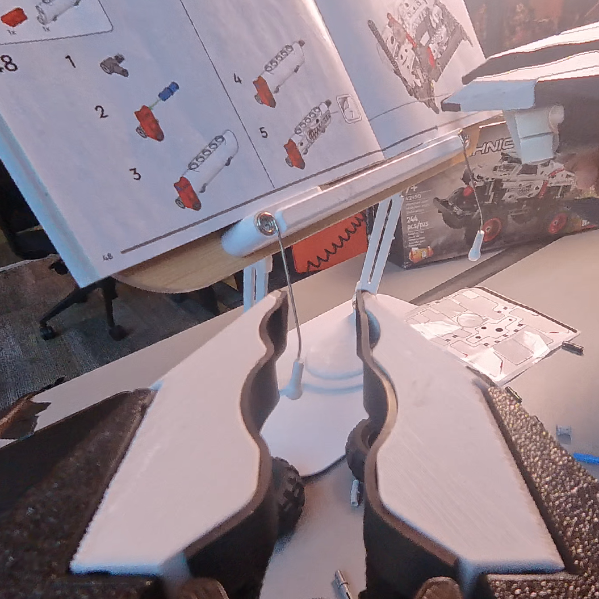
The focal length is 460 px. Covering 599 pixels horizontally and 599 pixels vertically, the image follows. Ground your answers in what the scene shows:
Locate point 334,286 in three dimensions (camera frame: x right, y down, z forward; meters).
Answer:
(0.044, -0.010, 0.542)

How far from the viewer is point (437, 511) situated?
0.066 meters

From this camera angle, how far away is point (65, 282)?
9.551ft

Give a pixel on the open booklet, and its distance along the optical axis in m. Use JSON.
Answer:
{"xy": [151, 86], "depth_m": 0.224}

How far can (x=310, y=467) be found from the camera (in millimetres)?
294

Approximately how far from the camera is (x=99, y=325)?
226.6 cm

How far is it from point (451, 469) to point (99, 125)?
0.656 ft

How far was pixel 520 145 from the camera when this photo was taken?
1.009ft

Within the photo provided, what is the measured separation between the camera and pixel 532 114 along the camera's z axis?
293 millimetres

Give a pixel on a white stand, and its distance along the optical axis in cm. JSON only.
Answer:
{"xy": [317, 209], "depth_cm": 24.5}

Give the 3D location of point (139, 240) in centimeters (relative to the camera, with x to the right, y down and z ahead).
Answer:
(-6.7, -2.3, 20.7)

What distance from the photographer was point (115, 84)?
0.216 meters

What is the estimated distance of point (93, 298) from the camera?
2.589 m
